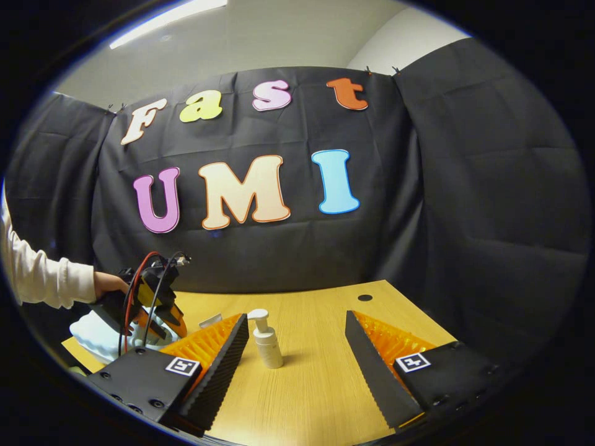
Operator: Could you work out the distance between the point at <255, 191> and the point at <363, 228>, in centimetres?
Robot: 48.4 cm
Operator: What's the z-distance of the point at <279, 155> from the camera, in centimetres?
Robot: 80.0 cm
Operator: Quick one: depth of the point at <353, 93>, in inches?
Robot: 31.3 in
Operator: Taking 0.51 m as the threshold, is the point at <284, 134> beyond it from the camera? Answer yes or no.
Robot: Yes
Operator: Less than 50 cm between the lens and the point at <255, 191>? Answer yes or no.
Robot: No
